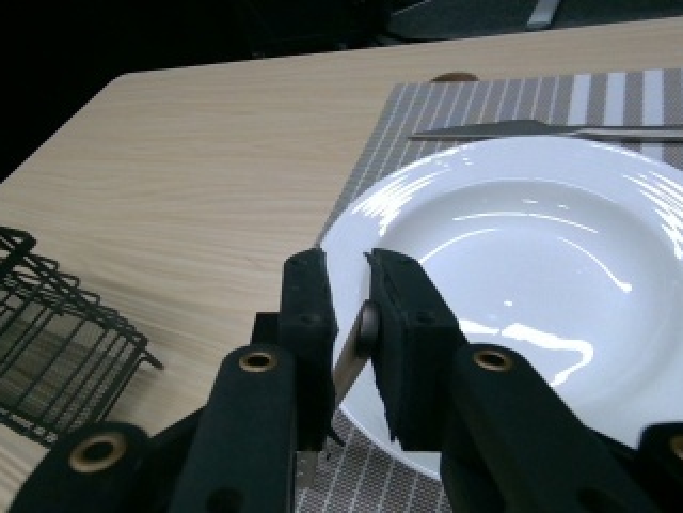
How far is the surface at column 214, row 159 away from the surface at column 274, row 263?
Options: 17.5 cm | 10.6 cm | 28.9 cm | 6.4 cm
17.5 cm

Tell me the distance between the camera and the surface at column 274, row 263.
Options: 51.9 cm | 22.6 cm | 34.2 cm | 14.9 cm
34.2 cm

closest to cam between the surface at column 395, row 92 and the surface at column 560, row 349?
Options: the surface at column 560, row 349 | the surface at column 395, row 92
the surface at column 560, row 349

